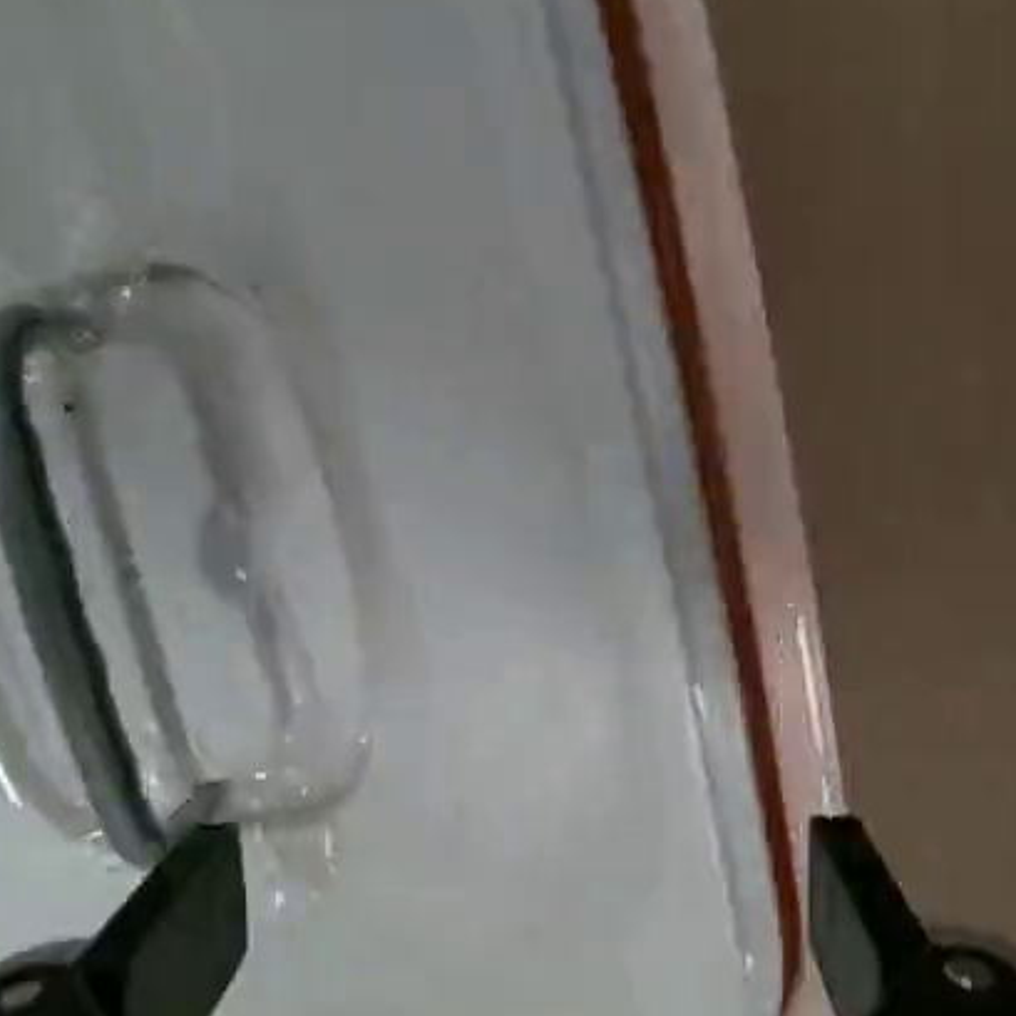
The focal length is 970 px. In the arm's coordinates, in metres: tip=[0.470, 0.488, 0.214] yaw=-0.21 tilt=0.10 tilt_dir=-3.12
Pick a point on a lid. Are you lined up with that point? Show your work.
Lid: pixel (331, 100)
Going straight down, the gripper lands at: (569, 719)
Error right in the image: about -0.045 m
Error up in the image: about 0.125 m
Image right, in the arm's axes = (cos(yaw), sin(yaw)) = (cos(-0.21), sin(-0.21)) = (0.978, -0.208)
Image up, in the arm's axes = (-sin(yaw), cos(yaw)) = (0.208, 0.978)
Move = error right * image right + error up * image up = -0.045 * (0.978, -0.208) + 0.125 * (0.208, 0.978) = (-0.018, 0.132) m
Goal = tip + move = (0.470, 0.488) + (-0.018, 0.132) = (0.452, 0.620) m
Distance to move = sqrt((-0.018)^2 + 0.132^2) = 0.133 m
Lined up (within 0.02 m)? 0.133 >= 0.02, so no
